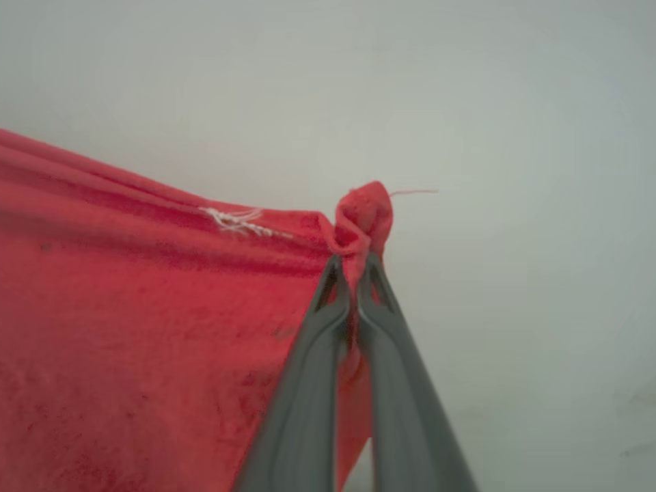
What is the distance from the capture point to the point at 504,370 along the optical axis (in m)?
0.34

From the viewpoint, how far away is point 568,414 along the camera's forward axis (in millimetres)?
350

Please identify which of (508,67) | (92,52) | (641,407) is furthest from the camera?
(641,407)

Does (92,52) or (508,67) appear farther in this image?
(92,52)

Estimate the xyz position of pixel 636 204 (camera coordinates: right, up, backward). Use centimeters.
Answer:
(25.8, 3.5, -25.7)

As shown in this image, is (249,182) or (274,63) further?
(249,182)

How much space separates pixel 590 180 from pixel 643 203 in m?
0.05

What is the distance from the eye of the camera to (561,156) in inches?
10.01

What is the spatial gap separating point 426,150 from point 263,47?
0.15 m

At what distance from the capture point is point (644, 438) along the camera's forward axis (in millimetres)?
347

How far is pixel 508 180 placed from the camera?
0.27m

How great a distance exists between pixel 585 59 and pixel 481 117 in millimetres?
82

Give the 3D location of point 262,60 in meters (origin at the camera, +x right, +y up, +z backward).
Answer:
(-0.052, 0.147, -0.266)

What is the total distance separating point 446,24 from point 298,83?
0.12 m

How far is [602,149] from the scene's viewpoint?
0.810 feet

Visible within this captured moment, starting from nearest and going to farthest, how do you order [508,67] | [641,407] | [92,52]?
1. [508,67]
2. [92,52]
3. [641,407]

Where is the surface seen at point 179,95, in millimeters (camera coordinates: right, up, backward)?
(-125, 127, -286)

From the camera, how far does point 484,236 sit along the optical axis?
0.29m

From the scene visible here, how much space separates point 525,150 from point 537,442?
33.9cm

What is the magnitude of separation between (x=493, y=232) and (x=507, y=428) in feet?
0.80

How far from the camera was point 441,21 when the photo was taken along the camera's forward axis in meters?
0.24

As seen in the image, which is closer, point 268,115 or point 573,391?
point 268,115

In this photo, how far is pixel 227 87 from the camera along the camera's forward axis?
0.909 feet
